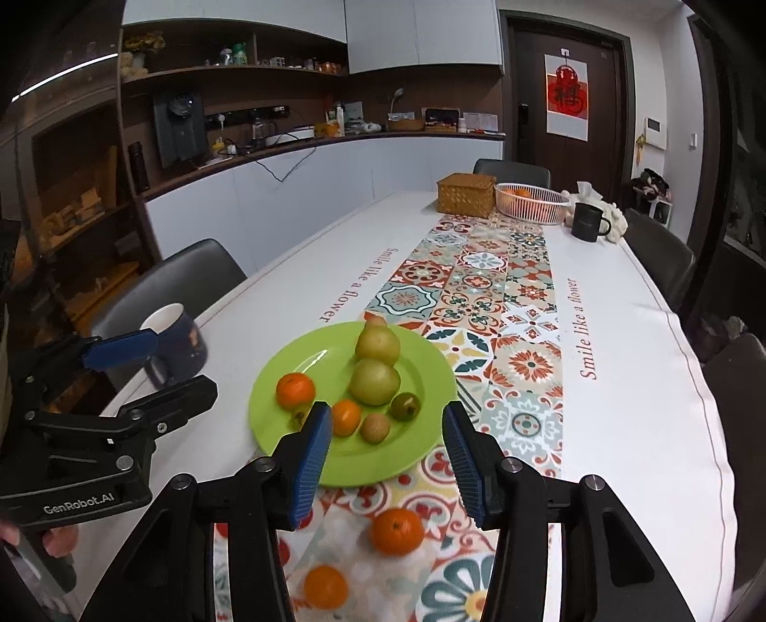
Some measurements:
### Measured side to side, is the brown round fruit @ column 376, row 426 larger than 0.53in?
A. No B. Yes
B.

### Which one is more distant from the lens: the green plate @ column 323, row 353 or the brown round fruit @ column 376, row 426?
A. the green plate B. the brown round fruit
A.

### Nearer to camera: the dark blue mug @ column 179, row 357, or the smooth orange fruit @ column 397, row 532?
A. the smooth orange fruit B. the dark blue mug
A.

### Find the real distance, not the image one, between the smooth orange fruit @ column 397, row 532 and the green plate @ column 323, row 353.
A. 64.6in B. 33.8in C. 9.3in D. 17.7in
C.

